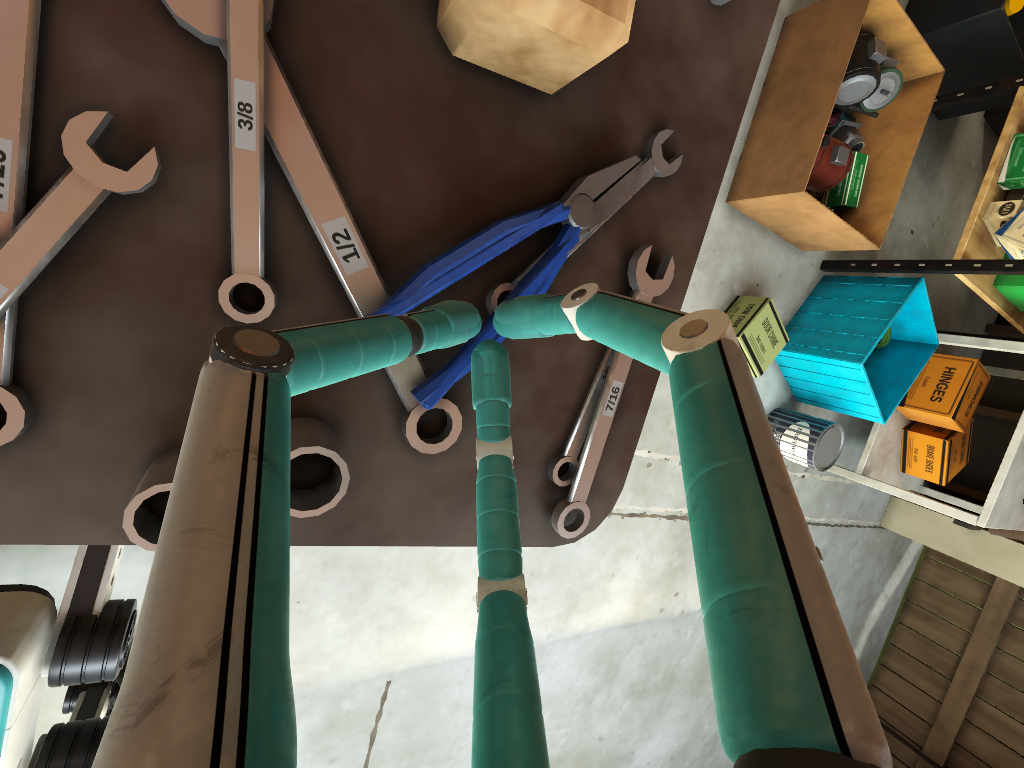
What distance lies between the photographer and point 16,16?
13.7cm

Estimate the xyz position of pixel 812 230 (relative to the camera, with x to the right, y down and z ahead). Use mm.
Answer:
(860, -439, 1303)

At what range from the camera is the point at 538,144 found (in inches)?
9.00

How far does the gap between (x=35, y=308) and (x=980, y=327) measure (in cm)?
331.1

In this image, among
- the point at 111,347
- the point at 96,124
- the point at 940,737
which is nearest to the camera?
the point at 96,124

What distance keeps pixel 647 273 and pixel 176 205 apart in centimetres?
23.6

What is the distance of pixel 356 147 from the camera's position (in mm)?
192

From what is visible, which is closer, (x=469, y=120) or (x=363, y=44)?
(x=363, y=44)

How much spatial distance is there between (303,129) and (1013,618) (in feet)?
11.963

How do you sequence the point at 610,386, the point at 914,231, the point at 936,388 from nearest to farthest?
the point at 610,386 → the point at 936,388 → the point at 914,231

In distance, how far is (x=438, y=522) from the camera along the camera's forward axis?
25.2 cm

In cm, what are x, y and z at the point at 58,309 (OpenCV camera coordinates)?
(-16.0, -2.6, 16.0)

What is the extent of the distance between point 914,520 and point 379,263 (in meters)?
2.869

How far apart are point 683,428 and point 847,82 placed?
62.13 inches

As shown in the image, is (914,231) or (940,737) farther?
(940,737)

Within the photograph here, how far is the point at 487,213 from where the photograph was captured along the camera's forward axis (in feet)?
0.737

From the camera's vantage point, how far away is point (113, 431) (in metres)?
0.176

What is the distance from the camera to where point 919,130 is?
50.12 inches

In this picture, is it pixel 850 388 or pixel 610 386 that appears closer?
pixel 610 386

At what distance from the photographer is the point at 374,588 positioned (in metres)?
1.049

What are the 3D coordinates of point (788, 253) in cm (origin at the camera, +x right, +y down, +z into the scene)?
(88.7, -41.9, 146.1)

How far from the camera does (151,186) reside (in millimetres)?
164

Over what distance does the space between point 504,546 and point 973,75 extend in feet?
7.352
